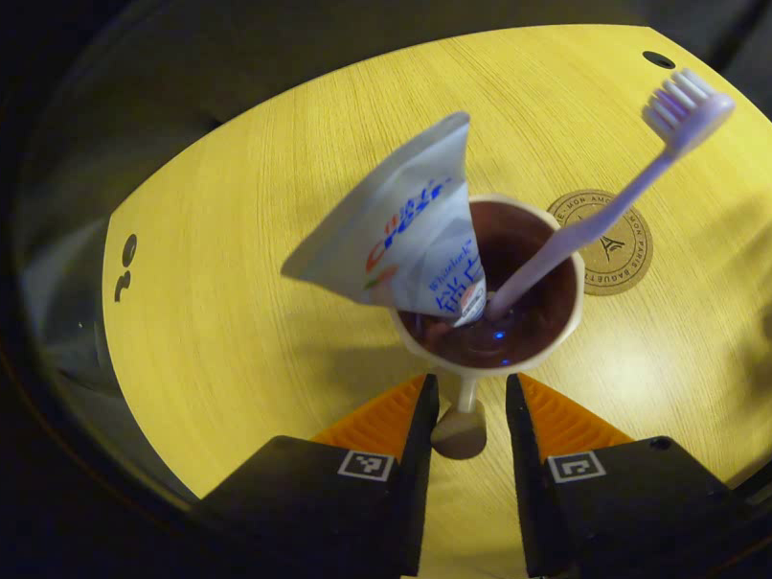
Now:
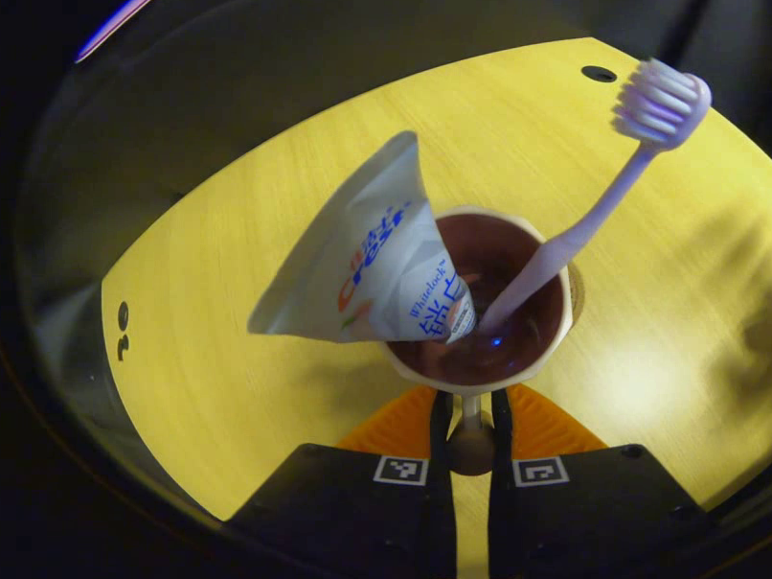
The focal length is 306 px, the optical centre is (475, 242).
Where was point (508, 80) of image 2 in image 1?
[574, 51]
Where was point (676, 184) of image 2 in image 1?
[721, 171]
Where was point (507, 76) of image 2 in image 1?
[573, 47]
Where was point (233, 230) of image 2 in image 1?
[276, 157]
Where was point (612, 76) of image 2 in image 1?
[671, 64]
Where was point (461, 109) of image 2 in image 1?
[530, 69]
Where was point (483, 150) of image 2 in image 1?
[553, 108]
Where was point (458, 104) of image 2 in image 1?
[527, 65]
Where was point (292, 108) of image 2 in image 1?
[358, 45]
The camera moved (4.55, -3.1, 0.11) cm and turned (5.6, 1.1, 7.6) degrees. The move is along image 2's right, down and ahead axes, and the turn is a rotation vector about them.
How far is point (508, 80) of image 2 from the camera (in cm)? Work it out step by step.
Match in image 1: (574, 51)
Lens distortion: too large to triangulate
Depth by eye ~ 34.8 cm
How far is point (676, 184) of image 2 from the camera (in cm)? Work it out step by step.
Match in image 1: (721, 171)
Lens distortion: too large to triangulate
Depth by eye ~ 25.7 cm
